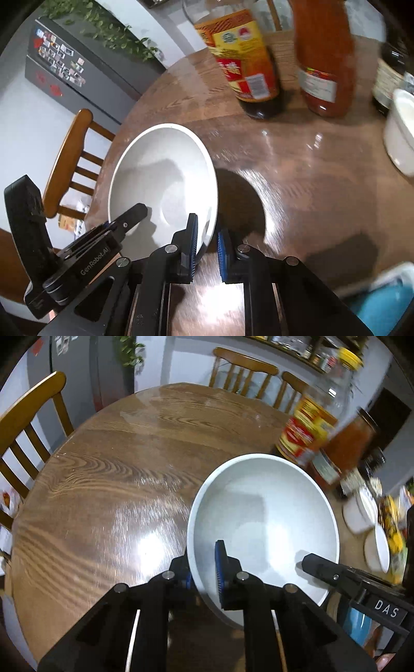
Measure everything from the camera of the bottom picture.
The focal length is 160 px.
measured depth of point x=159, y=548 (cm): 16
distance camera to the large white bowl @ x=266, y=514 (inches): 6
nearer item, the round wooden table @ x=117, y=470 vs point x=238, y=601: point x=238, y=601
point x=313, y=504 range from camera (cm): 14
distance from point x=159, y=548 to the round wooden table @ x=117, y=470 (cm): 13
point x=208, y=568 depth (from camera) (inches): 5
